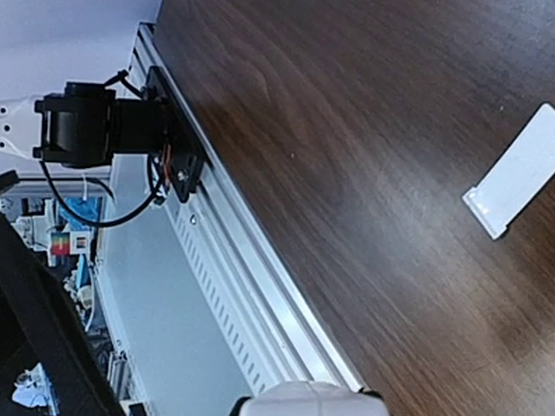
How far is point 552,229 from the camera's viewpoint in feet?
0.590

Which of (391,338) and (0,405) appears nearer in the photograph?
(0,405)

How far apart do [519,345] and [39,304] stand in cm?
19.7

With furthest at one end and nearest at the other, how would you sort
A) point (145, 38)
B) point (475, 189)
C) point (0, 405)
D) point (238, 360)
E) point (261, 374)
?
point (145, 38) > point (238, 360) > point (261, 374) > point (475, 189) > point (0, 405)

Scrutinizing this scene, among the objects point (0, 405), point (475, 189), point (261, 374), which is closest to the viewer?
point (0, 405)

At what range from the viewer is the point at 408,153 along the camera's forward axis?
0.248 metres

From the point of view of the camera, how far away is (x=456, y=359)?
227 millimetres

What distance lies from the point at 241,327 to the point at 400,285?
0.639 feet

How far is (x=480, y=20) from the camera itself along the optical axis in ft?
0.659

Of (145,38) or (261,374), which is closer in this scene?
(261,374)

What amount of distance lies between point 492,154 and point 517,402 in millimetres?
120

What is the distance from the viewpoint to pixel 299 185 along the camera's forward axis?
0.335m

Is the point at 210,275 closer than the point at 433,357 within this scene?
No

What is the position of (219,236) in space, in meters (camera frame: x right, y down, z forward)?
(-0.054, 0.026, 0.444)

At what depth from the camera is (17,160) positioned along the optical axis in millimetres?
681

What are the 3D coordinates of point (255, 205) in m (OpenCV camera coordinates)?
(-0.018, -0.002, 0.386)

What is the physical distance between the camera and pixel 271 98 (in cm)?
36.0

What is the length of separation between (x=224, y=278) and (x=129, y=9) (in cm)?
41.9

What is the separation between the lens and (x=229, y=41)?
413 millimetres

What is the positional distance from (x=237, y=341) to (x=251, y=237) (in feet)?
0.336

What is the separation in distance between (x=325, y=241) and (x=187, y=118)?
258mm

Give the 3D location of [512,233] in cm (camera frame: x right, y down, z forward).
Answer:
(10.6, 1.3, 19.8)

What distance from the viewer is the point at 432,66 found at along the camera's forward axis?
0.228 meters
